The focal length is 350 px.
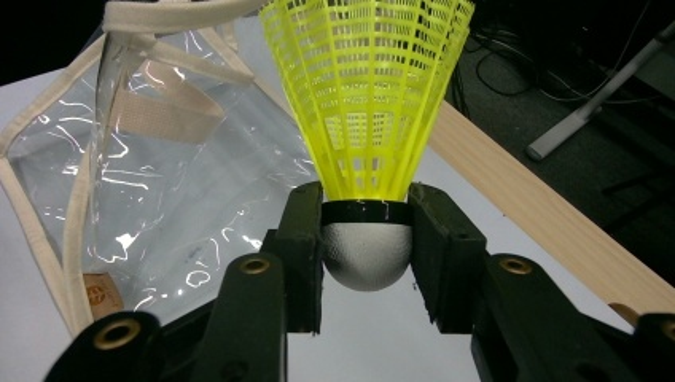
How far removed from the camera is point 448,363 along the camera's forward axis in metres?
0.260

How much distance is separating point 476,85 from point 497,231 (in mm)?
1272

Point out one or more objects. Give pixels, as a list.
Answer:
- yellow shuttlecock (366, 96)

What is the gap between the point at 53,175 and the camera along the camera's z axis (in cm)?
29.4

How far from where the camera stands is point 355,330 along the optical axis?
26.4 cm

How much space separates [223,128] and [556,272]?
34.6 centimetres

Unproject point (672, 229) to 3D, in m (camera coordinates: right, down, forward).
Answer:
(1.103, 0.131, 1.132)

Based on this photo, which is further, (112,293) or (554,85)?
(554,85)

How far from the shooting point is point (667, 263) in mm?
1061

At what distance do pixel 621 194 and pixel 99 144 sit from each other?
1.517 meters

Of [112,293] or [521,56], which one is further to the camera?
[521,56]

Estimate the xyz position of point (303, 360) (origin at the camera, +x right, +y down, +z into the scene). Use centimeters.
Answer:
(-2.4, 12.2, 24.8)

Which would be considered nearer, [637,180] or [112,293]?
[112,293]

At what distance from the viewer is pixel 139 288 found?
258mm

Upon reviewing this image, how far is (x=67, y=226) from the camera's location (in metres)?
0.215

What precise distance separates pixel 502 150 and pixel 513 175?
3.8 cm

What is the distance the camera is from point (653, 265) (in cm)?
105.1

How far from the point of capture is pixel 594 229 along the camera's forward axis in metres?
0.372
